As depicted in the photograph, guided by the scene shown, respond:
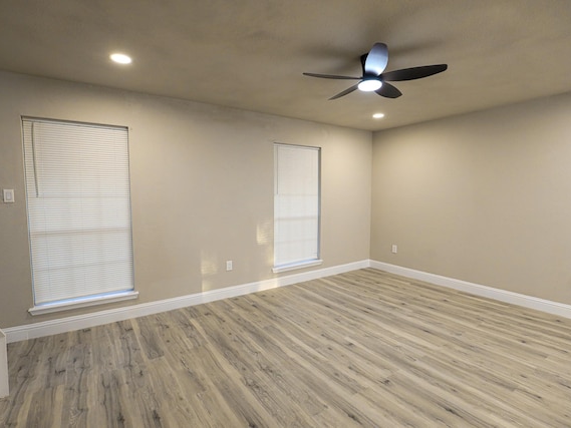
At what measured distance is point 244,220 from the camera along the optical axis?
162 inches

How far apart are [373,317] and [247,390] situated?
1.79 meters

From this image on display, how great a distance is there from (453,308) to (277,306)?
85.3 inches

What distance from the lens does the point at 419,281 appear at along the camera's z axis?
4738 mm

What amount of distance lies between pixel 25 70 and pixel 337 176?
13.5 ft

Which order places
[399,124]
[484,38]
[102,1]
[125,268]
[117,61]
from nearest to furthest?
[102,1], [484,38], [117,61], [125,268], [399,124]

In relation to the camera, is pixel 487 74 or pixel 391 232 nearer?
pixel 487 74

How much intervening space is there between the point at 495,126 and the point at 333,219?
2.58 m

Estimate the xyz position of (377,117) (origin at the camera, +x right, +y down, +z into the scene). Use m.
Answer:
(1.37, -1.43, 4.38)

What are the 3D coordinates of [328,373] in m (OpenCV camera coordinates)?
(0.34, 1.27, 2.35)

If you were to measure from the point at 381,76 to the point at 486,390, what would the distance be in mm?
2451

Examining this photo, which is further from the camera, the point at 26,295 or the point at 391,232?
the point at 391,232

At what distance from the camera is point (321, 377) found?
230cm

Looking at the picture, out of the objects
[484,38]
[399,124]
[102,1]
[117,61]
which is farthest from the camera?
[399,124]

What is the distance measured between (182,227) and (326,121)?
8.92 feet

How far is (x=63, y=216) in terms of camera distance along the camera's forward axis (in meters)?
3.05

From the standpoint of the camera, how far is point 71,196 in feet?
10.1

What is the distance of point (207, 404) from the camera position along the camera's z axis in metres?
2.01

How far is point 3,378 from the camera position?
6.69 ft

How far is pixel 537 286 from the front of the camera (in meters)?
3.60

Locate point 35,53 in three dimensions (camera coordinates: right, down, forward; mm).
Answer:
(-1990, -1279, 2350)

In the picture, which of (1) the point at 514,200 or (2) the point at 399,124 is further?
(2) the point at 399,124

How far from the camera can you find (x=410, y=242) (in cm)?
492
